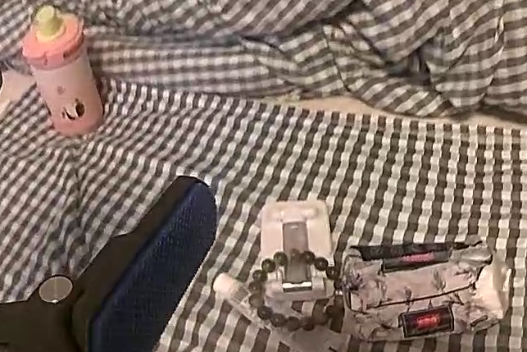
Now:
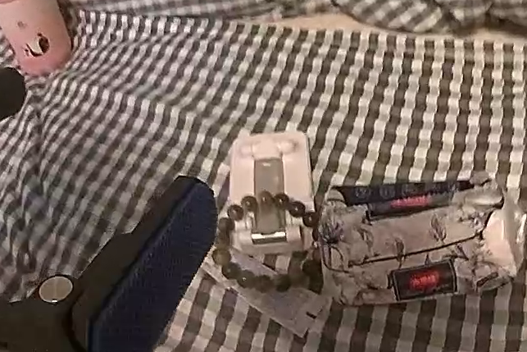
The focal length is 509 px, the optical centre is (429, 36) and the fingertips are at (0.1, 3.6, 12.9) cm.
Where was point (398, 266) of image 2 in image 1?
[407, 309]
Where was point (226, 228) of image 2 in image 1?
[260, 278]
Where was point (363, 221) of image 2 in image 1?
[378, 272]
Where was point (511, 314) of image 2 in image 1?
[499, 349]
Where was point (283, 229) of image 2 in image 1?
[309, 280]
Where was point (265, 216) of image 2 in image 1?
[294, 269]
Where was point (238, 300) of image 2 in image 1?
[270, 337]
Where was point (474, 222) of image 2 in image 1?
[469, 275]
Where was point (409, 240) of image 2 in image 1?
[415, 288]
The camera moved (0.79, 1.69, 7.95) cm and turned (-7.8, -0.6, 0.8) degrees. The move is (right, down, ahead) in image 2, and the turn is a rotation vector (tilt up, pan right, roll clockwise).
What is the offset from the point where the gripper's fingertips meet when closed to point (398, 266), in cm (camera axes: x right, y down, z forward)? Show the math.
Same point in image 1: (407, 309)
Lens distortion: too large to triangulate
Depth ≈ 28.6 cm
Right of the camera ≈ -1.8 cm
Down from the camera ≈ 13.9 cm
From the fingertips = (right, down, depth) - fingertips = (-1.8, 13.9, 28.6) - (0.1, 3.6, 12.9) = (-1.9, 10.3, 15.7) cm
Between the fingers? no
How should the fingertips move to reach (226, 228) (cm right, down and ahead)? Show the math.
Same point in image 1: (260, 278)
Lens distortion: large, but it has little effect on this depth
Corrected for the turn = (260, 278) rotated by (7.8, 0.6, -0.8) degrees = (277, 199)
Disparity in x = 277 - 226 = 51 px
Pixels from centre = 277 - 429 = -152 px
Depth = (focal length × move right - pixels from centre × move ahead) / disparity = (509 × 0.79 - (-152) × 7.95) / 51 = (402.11 - (-1208.4)) / 51 = 1610.51 / 51 = 31.6 cm
Right of the camera ≈ -14.1 cm
Down from the camera ≈ 13.4 cm
From the fingertips = (right, down, depth) - fingertips = (-14.1, 13.4, 31.6) - (0.1, 3.6, 12.9) = (-14.2, 9.8, 18.7) cm
Between the fingers? no
